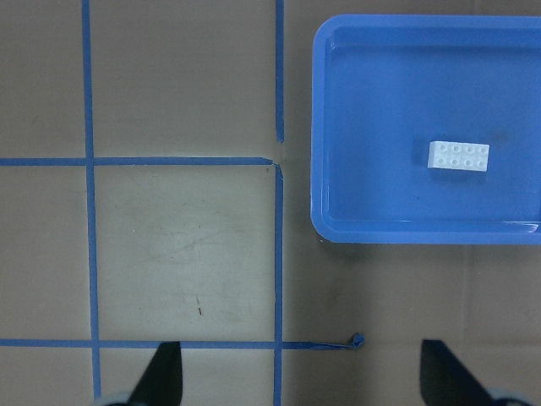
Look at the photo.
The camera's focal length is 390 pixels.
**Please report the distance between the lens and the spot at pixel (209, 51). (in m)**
I'd estimate 0.49 meters.

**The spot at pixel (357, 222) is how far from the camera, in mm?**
The camera is 497 millimeters from the spot at pixel (357, 222).

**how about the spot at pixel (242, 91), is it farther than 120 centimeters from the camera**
no

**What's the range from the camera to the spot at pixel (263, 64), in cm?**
Looks like 49 centimeters.

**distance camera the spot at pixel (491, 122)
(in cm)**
49 centimeters from the camera.

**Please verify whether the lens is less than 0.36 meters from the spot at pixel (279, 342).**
no

